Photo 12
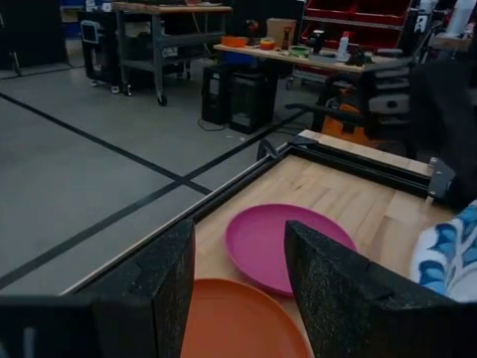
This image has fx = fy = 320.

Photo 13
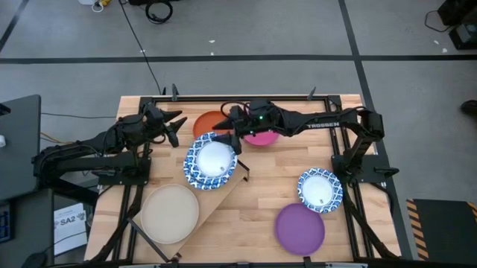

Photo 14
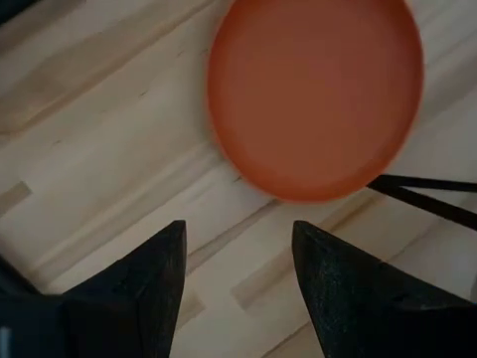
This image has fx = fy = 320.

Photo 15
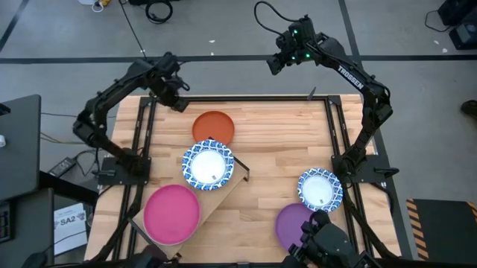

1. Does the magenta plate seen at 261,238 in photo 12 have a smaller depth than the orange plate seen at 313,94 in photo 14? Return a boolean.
False
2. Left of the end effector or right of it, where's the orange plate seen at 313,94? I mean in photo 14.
Right
